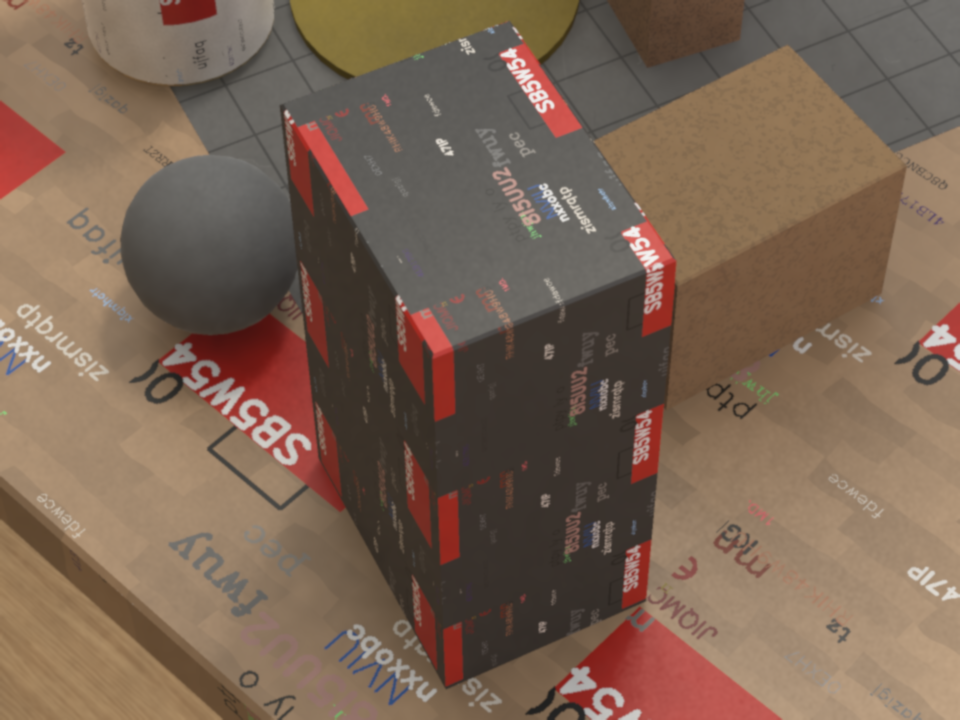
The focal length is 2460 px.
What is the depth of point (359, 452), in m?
0.703
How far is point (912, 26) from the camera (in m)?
0.871
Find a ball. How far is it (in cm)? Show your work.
Location: (209, 244)
Endpoints: (197, 156), (216, 333)
Apparent span = sqrt((216 - 197)^2 + (333 - 156)^2) = 178 px
Real span: about 5.5 cm
Depth = focal length * real span / apparent span = 2460 * 5.5 / 178 = 76.0 cm
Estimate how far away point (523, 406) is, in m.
0.619
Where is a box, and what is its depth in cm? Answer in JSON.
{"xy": [481, 345], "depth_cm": 59.0}
